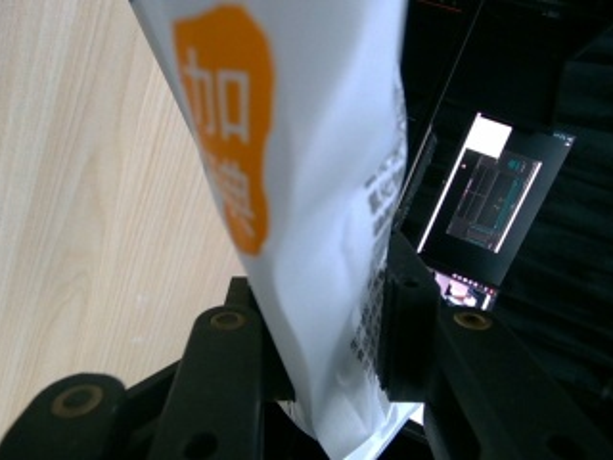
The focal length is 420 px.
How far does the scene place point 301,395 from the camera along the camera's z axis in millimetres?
78

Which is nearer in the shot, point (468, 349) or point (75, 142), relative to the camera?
point (468, 349)

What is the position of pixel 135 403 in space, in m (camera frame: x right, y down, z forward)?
(-0.026, 0.026, 0.061)

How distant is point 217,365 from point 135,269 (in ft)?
0.868

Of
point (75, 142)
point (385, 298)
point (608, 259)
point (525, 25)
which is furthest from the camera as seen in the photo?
point (608, 259)

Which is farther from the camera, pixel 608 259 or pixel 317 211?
pixel 608 259

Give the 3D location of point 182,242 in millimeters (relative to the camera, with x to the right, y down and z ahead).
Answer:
(-106, 11, 353)

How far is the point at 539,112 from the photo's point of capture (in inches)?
57.23

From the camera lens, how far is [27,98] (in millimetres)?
173

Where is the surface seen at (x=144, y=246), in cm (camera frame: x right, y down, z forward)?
(-11.9, 1.2, 30.0)

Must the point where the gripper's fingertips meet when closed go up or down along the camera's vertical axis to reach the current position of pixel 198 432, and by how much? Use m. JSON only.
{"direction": "down", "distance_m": 0.018}

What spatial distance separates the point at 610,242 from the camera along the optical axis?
2099 millimetres

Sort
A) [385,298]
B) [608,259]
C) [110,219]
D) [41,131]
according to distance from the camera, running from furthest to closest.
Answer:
[608,259]
[110,219]
[41,131]
[385,298]

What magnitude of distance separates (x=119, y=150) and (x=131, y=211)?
47 millimetres

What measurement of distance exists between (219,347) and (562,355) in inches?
104.06

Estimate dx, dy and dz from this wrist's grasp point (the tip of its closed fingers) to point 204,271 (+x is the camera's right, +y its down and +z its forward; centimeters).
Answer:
(-10.8, 3.5, 30.5)

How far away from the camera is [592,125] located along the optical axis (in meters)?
2.033

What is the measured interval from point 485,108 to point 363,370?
5.166 feet

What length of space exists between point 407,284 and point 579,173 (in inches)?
94.34

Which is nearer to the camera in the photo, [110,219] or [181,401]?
[181,401]

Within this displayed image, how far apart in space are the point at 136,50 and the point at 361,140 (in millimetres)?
206

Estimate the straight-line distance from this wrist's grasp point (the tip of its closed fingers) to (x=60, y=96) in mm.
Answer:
157

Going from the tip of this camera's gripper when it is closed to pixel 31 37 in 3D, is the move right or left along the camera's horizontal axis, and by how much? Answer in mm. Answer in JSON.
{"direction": "left", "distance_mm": 117}

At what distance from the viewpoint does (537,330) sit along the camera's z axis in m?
2.228

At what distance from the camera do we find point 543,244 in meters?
2.141

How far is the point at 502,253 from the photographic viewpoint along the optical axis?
156.8 centimetres

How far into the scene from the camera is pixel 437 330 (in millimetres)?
73
